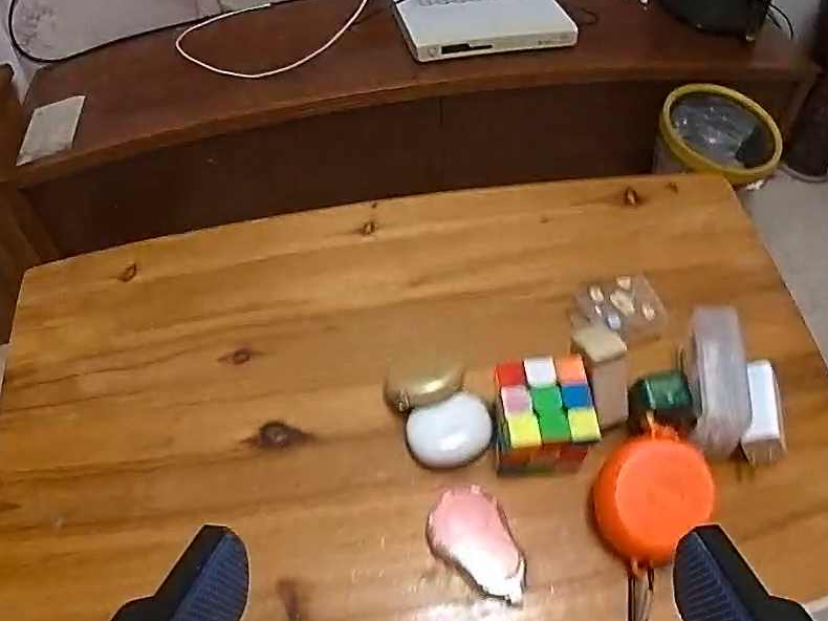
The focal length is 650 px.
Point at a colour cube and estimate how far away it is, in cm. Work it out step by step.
Position in the image: (543, 398)
Edges: (496, 416), (597, 414)
Apparent size = √((597 - 496)² + (416 - 414)²) = 101 px
Actual size ≈ 5.8 cm
Distance = focal length · actual size / apparent size = 650 · 5.8 / 101 = 37.3 cm
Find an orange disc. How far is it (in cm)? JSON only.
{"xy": [653, 488], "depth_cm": 35.4}
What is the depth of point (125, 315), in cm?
45.0
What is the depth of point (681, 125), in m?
1.14
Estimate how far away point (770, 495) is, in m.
0.40
